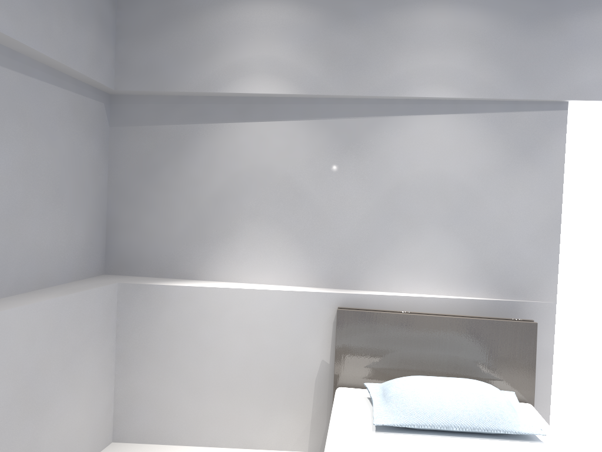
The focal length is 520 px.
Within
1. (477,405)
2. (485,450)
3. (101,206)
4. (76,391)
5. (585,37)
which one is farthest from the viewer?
(101,206)

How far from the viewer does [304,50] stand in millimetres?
2936

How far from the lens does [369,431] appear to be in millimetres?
2206

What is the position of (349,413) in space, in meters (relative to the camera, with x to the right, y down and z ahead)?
(0.22, 0.86, 2.40)

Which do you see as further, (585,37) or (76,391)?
(585,37)

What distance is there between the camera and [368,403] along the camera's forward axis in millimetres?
2532

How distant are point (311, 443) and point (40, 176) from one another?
2.00 meters

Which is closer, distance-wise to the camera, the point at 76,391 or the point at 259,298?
the point at 76,391

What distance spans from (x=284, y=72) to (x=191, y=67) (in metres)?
0.54

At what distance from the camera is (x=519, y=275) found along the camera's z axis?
2889 millimetres

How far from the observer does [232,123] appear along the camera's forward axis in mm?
3079

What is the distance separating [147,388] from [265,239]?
107 cm

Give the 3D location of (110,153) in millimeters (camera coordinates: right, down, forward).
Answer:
(-1165, -440, 3183)

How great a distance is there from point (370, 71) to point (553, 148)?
1.09 meters

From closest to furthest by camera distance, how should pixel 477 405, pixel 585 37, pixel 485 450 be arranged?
1. pixel 485 450
2. pixel 477 405
3. pixel 585 37

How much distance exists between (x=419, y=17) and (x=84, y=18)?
1.78m

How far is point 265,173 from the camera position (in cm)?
306

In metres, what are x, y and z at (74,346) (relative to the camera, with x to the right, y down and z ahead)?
(-1.10, 0.59, 2.53)

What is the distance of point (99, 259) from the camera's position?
3130mm

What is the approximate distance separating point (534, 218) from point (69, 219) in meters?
2.53

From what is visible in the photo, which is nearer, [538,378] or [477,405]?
[477,405]

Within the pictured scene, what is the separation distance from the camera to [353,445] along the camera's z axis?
2.07 metres

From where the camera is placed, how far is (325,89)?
2.93 metres
